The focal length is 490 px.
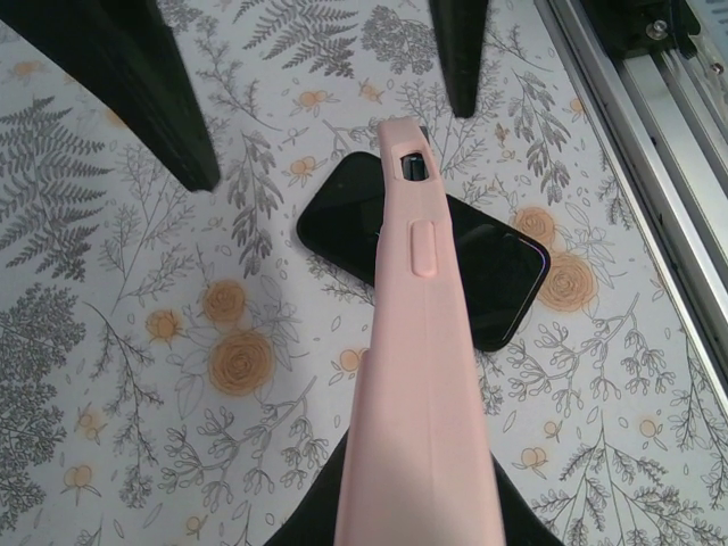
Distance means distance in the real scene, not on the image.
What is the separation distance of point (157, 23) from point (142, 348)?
0.21 meters

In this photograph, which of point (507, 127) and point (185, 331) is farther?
point (507, 127)

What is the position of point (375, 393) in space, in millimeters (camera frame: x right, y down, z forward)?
(2, 15, 62)

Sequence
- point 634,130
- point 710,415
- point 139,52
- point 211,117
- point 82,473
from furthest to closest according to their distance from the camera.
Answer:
point 211,117 > point 634,130 > point 82,473 > point 710,415 > point 139,52

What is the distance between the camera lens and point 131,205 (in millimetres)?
345

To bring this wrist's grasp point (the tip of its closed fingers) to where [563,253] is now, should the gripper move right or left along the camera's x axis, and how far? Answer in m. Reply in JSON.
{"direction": "right", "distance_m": 0.118}

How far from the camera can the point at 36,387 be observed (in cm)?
30.8

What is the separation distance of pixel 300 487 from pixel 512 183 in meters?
0.23

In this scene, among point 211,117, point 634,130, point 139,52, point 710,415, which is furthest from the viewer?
point 211,117

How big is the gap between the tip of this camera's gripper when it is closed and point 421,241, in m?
0.04

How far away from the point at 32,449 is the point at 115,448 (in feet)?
0.16

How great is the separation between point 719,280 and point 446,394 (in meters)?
0.31

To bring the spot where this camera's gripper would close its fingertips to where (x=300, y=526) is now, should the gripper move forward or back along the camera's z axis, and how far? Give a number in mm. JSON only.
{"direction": "back", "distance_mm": 36}

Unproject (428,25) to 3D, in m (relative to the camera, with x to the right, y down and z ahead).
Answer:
(0.050, -0.192, 0.377)

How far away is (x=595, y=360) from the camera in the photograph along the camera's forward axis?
28.1cm

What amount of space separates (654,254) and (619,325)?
2.20 inches

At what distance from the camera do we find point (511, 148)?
0.33 meters

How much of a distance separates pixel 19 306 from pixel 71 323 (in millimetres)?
38

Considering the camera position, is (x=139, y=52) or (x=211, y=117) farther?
(x=211, y=117)

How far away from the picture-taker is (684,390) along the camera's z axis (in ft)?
0.89

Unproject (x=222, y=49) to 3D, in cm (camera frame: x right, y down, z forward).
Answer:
(-10.8, -17.2, 38.6)

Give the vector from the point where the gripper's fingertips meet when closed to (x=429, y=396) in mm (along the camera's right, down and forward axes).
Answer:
(-1, -19, -34)

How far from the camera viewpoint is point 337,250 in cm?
30.9

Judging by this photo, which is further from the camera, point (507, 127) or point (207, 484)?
point (507, 127)

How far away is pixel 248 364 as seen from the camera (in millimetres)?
300

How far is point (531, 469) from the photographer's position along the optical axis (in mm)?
265

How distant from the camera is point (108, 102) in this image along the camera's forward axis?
13.0cm
